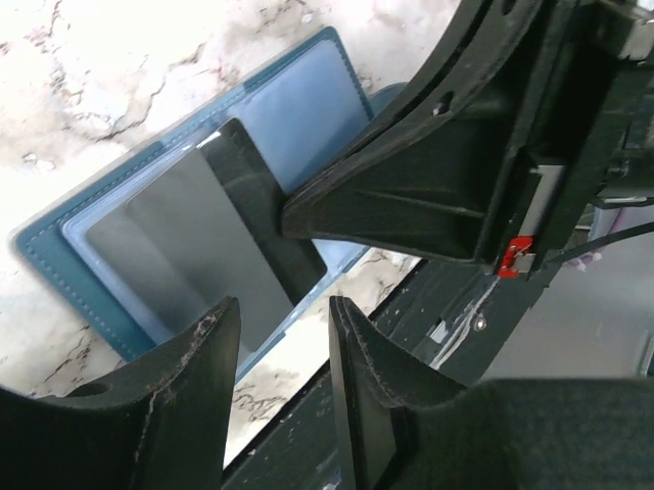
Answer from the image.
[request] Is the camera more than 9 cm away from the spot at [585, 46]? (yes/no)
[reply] yes
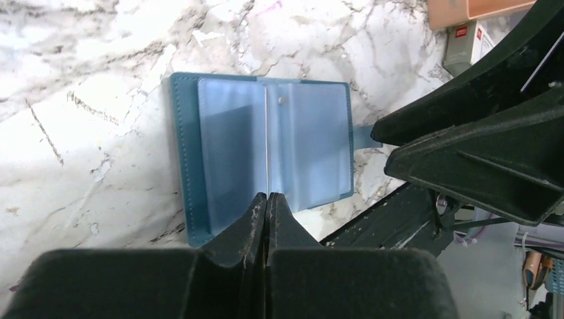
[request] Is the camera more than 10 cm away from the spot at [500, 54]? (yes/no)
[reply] yes
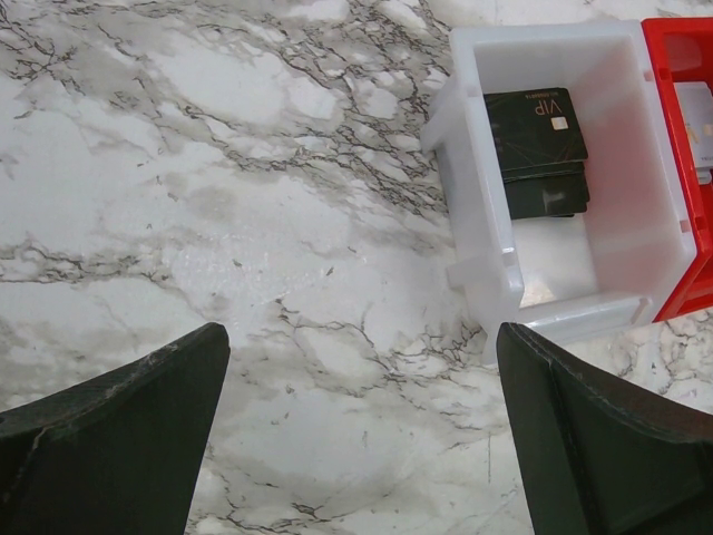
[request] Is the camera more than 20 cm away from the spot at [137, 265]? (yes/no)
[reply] yes
